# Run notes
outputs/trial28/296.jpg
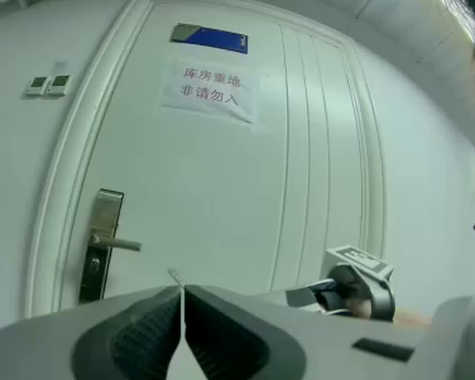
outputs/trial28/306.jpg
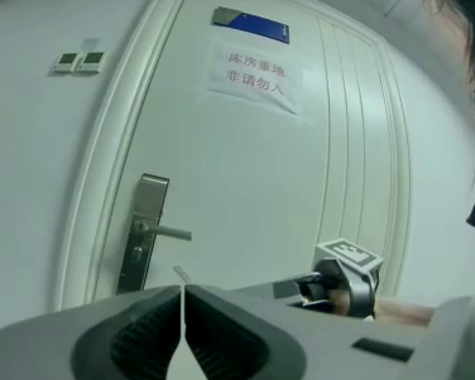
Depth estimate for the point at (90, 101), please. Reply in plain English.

The point at (90, 101) sits about 41.8 centimeters away.

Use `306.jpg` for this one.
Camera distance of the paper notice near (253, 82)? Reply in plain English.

The paper notice near (253, 82) sits about 54.7 centimeters away.

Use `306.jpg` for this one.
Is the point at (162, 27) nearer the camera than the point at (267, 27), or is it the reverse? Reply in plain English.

Looks like the point at (162, 27).

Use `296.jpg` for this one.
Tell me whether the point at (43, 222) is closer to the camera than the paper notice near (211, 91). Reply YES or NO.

YES

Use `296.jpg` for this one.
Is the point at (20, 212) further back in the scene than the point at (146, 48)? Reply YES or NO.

NO

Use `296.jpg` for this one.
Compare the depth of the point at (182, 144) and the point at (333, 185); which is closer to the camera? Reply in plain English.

The point at (182, 144) is nearer the lens.

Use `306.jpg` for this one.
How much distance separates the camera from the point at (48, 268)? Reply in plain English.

I'd estimate 32.9 centimeters.

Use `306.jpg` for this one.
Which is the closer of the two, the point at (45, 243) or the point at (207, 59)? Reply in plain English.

Looks like the point at (45, 243).

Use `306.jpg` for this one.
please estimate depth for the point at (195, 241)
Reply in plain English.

I'd estimate 45.4 centimeters.

